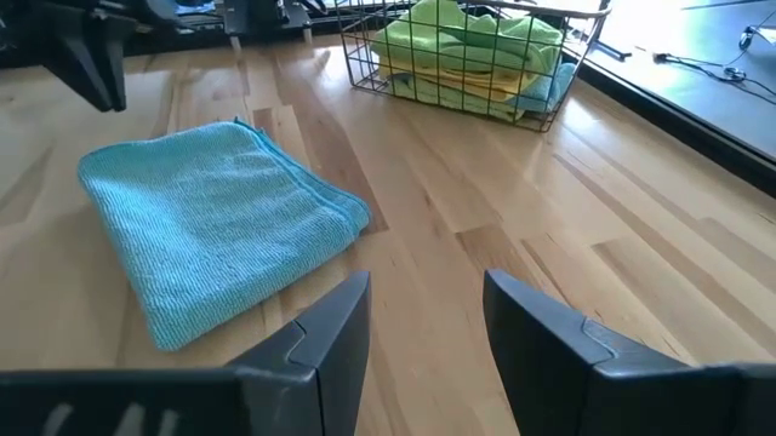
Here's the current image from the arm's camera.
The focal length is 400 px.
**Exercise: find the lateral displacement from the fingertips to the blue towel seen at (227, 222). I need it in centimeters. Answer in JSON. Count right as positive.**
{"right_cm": -14}

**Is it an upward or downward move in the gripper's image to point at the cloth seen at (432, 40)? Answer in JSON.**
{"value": "up"}

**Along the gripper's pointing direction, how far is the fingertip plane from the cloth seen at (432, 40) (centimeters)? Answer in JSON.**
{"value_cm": 37}

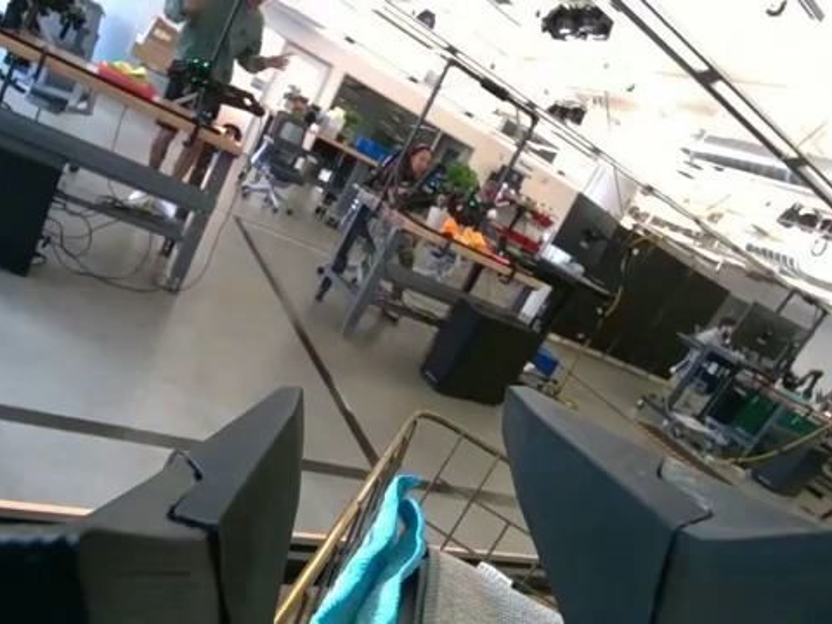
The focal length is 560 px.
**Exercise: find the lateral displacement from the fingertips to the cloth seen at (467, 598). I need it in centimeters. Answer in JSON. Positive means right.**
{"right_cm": 4}

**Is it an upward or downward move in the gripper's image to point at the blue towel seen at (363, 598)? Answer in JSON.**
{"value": "down"}

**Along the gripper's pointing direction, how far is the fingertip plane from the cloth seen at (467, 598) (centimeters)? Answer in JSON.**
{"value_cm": 10}

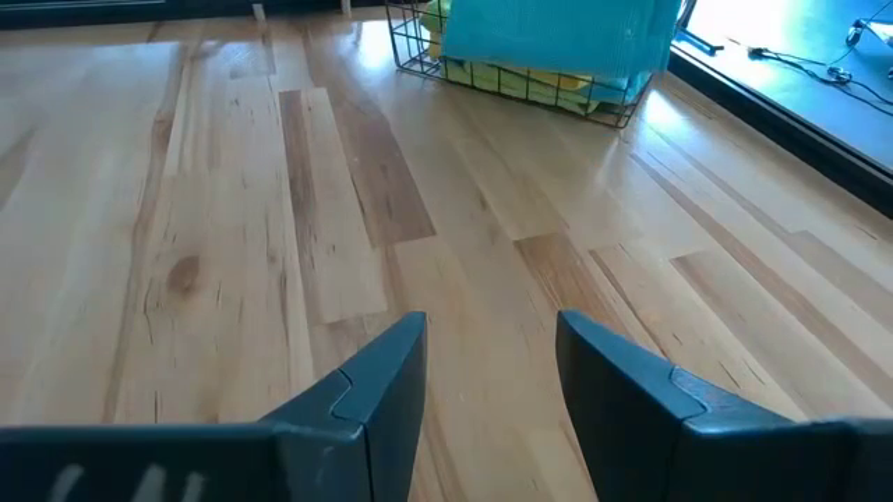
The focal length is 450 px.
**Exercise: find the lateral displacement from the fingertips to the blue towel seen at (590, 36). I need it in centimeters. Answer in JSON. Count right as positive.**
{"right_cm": 10}

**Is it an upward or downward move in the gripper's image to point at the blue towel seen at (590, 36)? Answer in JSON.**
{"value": "up"}

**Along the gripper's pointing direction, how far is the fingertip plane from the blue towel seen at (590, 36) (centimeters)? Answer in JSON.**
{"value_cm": 32}

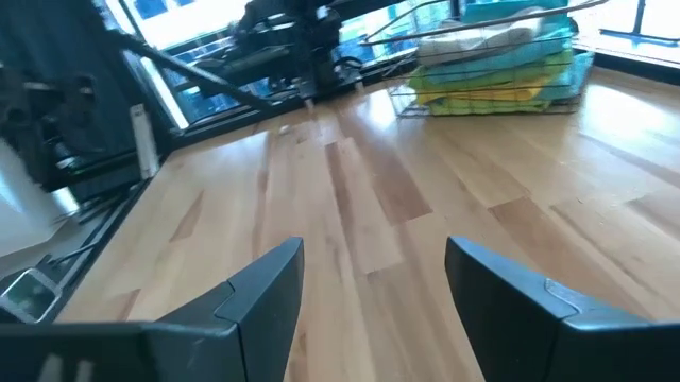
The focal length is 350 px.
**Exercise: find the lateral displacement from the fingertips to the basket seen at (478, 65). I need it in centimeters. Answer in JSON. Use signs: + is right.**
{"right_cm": 15}

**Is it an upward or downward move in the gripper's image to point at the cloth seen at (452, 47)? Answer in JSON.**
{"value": "up"}

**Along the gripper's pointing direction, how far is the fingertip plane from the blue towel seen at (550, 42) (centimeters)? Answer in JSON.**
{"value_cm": 33}

